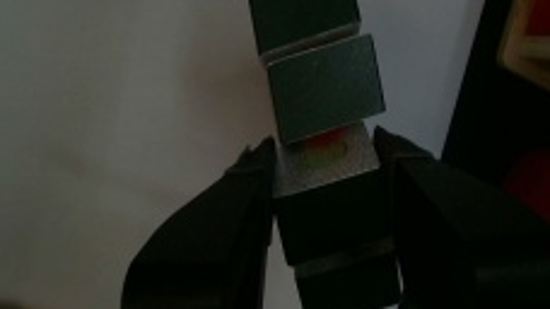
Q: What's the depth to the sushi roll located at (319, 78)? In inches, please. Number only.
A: 4
